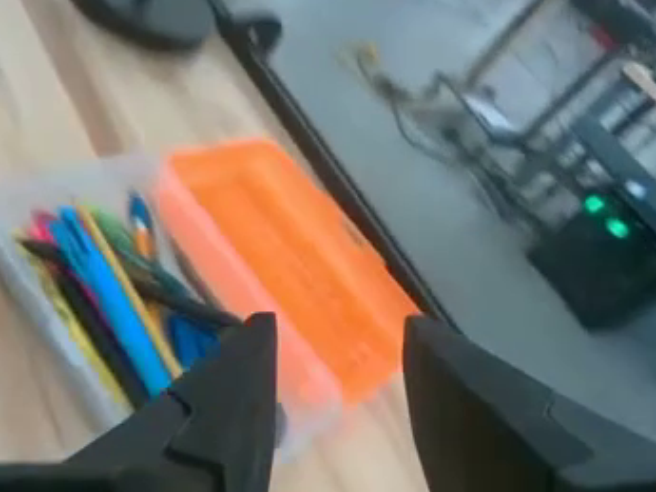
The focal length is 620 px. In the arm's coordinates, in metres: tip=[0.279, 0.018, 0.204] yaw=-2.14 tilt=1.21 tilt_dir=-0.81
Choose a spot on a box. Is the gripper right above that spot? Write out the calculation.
Box: pixel (101, 369)
Spot straight below the gripper: below the picture
Gap right in the picture ≈ 0.012 m
Gap up in the picture ≈ 0.110 m
Picture right, in the arm's axes = (cos(yaw), sin(yaw)) = (cos(-2.14), sin(-2.14)) = (-0.539, -0.842)
Picture up, in the arm's axes = (-sin(yaw), cos(yaw)) = (0.842, -0.539)
Move = gap right * picture right + gap up * picture up = 0.012 * (-0.539, -0.842) + 0.110 * (0.842, -0.539) = (0.086, -0.069) m
New position = tip + move = (0.279, 0.018) + (0.086, -0.069) = (0.365, -0.051) m
Length of the move = sqrt(0.086^2 + (-0.069)^2) = 0.110 m
Lined up (within 0.02 m)? 0.110 >= 0.02, so no
